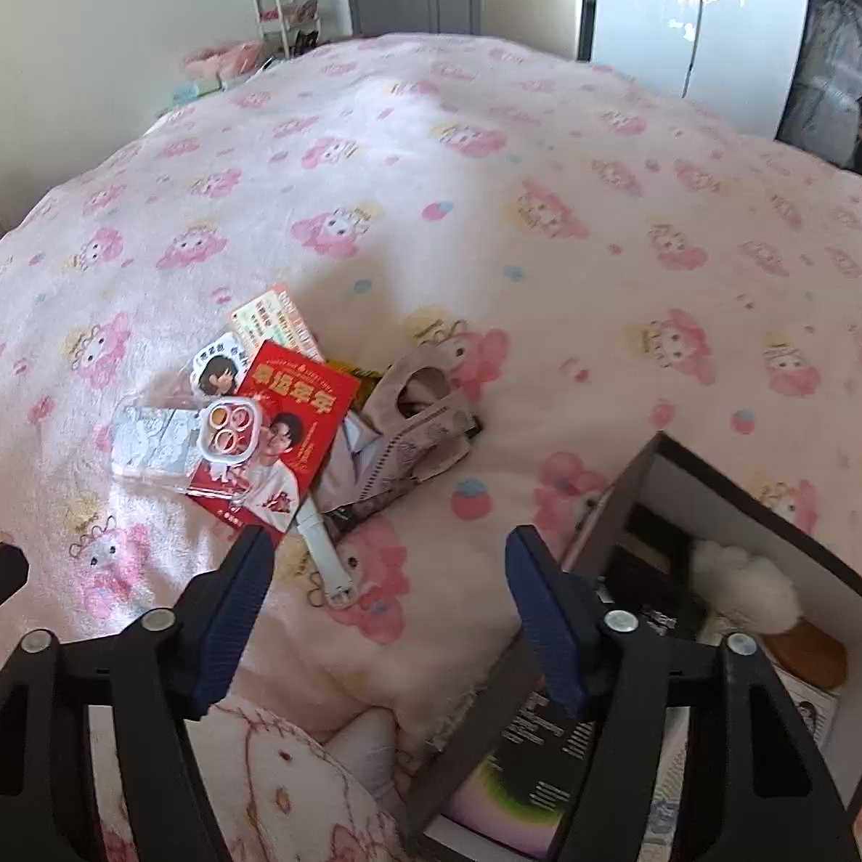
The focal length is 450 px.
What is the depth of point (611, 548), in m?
0.189
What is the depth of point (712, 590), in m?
0.211
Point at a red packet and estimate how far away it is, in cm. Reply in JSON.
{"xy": [303, 398], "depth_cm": 31.5}
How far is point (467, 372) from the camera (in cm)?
34.5
